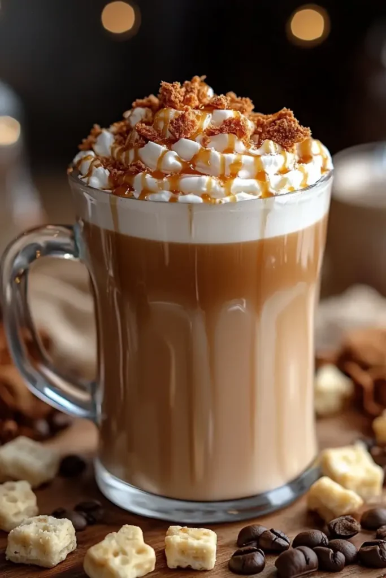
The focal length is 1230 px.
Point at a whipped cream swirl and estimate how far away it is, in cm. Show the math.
Location: (200, 160)
Opposite edges: (75, 157), (330, 165)
Span in the image = √((330 − 75)² + (165 − 157)²) = 255 px
True span ≈ 7.8 cm
Distance = focal length × true span ÷ span in the image = 1230 × 7.8 ÷ 255 = 37.6 cm
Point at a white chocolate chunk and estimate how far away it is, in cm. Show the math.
Location: (41, 542)
Opposite edges: (6, 549), (74, 534)
Span in the image = √((74 − 6)² + (549 − 534)²) = 70 px
True span ≈ 2.2 cm
Distance = focal length × true span ÷ span in the image = 1230 × 2.2 ÷ 70 = 38.7 cm
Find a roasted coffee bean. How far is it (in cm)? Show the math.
Location: (247, 560)
Opposite edges: (228, 564), (265, 557)
Span in the image = √((265 − 228)² + (564 − 557)²) = 38 px
True span ≈ 1.2 cm
Distance = focal length × true span ÷ span in the image = 1230 × 1.2 ÷ 38 = 38.8 cm
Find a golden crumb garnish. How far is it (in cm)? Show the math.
Location: (281, 128)
Opposite edges: (254, 121), (310, 136)
Span in the image = √((310 − 254)² + (136 − 121)²) = 58 px
True span ≈ 1.8 cm
Distance = focal length × true span ÷ span in the image = 1230 × 1.8 ÷ 58 = 38.2 cm
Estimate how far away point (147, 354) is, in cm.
39.7
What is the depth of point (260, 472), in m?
0.410
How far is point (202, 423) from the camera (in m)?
0.400
